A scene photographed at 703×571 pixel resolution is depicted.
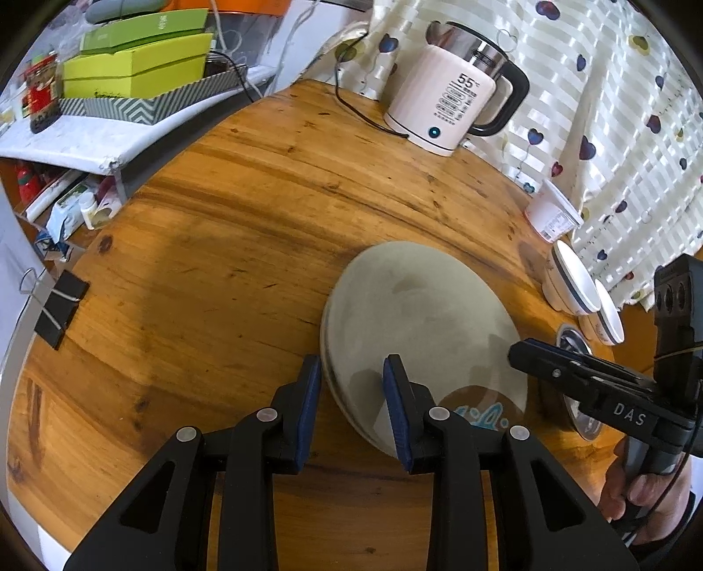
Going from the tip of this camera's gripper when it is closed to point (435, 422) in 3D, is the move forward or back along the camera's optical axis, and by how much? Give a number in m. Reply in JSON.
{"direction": "back", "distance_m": 0.060}

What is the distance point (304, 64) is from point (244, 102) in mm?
173

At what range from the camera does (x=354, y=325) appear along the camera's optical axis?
5.45 inches

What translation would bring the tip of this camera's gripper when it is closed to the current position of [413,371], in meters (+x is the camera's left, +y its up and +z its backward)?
(-0.037, -0.010, -0.018)

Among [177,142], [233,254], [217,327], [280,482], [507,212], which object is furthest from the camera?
[507,212]

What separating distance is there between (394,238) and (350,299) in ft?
0.364

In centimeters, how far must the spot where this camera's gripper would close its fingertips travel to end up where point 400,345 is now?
3.8

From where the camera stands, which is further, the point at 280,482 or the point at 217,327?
the point at 217,327

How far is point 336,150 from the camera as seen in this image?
28.3 cm

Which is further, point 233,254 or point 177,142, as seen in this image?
point 177,142

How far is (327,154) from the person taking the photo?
271 millimetres

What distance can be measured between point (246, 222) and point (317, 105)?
30.2 centimetres

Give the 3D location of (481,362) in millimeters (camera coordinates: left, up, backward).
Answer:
(-89, -46, -163)

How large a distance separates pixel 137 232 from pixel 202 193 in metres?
0.062

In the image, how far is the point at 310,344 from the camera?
0.513ft

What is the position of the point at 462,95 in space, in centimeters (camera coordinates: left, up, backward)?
(-17.6, 31.0, -30.7)

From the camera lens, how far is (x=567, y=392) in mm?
115

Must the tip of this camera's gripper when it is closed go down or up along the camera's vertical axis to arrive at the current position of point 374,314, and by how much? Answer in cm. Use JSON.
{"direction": "up", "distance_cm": 2.4}

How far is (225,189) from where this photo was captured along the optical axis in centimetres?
19.3

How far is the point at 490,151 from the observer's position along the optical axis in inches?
20.34

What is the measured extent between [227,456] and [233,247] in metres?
0.141

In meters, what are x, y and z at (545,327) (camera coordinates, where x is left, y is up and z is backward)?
(-0.241, -0.041, -0.266)

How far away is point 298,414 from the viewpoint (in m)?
0.078

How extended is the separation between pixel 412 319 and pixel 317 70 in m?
0.570

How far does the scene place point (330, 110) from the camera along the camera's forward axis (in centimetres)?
35.8

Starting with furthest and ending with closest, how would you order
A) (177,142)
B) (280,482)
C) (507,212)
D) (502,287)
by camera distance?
(507,212), (177,142), (502,287), (280,482)

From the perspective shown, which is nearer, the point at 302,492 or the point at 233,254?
the point at 302,492
